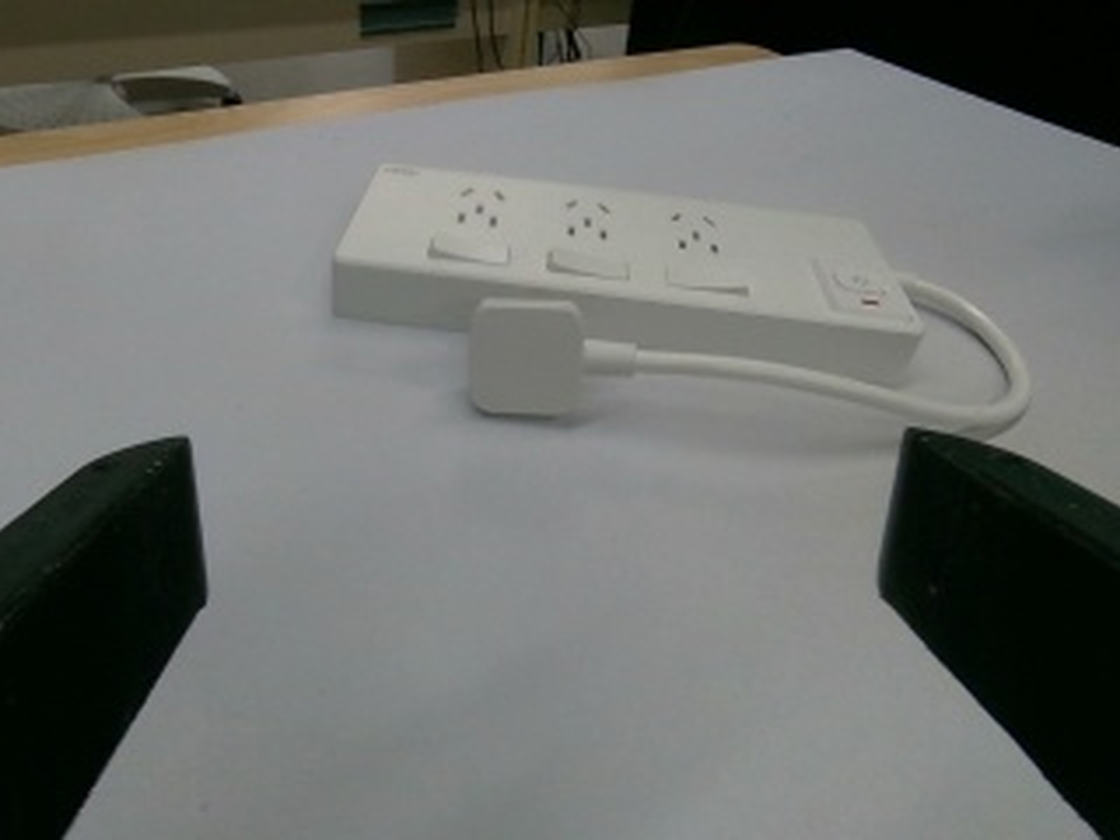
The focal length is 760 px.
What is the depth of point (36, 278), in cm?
29.5
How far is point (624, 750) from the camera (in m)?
0.171
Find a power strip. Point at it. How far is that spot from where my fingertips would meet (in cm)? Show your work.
Where the fingertips would meet: at (527, 470), depth ≈ 11.4 cm
Power strip: at (691, 274), depth ≈ 28.0 cm
Ahead = object depth - fingertip depth = 28.0 - 11.4 = 16.6 cm
Right of the fingertips ≈ 7.5 cm
Down from the fingertips ≈ -6.1 cm
Distance = √(ahead² + right² + down²) = √(16.6² + 7.5² + (-6.1)²) = 19.2 cm
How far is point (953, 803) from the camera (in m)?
0.166
